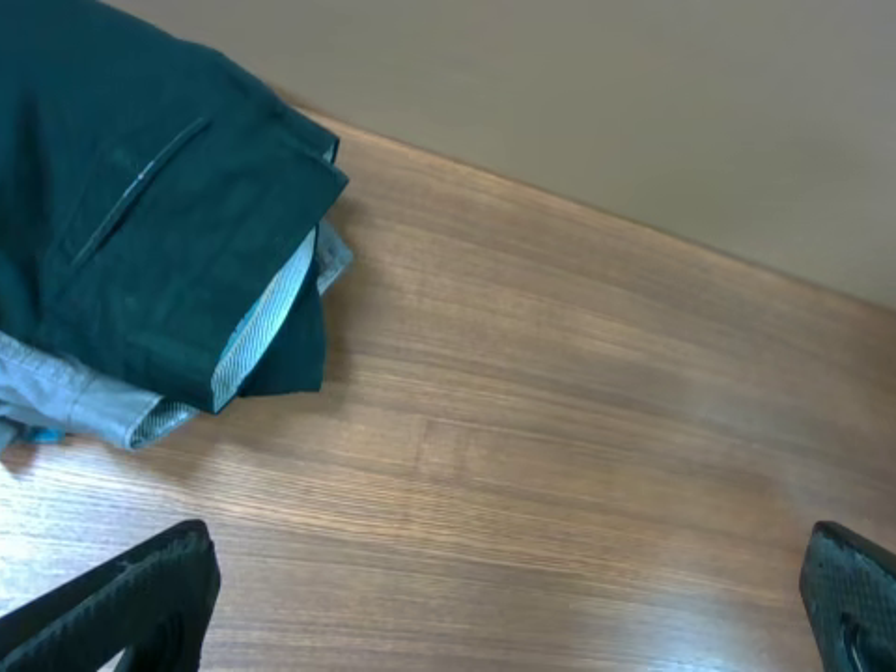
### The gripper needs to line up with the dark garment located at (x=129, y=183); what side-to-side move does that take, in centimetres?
22.9 centimeters to the left

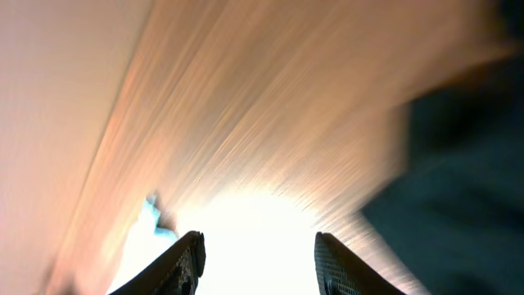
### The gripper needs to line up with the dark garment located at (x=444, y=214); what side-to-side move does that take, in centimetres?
14.0 centimeters to the right

